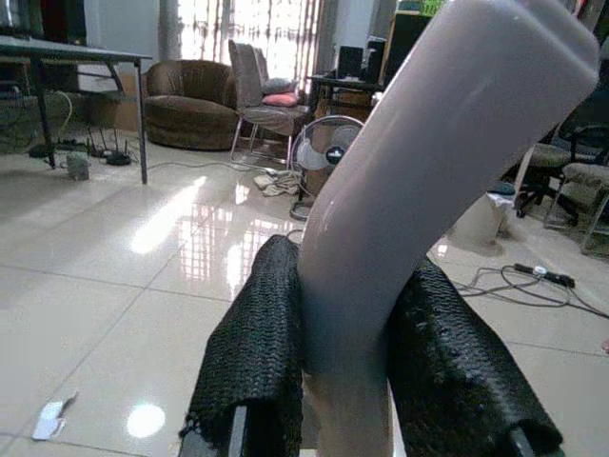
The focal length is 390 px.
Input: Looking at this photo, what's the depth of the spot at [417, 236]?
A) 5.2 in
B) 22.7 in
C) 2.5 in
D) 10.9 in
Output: C
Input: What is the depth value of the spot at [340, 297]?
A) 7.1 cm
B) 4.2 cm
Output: A
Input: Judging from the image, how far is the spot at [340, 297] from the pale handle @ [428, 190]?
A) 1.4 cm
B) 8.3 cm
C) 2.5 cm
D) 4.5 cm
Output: C
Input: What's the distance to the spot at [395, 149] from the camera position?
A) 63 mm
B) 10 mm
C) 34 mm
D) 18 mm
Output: A
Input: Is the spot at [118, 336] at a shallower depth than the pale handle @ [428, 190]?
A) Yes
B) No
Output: B
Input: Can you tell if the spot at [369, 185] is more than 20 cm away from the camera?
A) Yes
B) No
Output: B
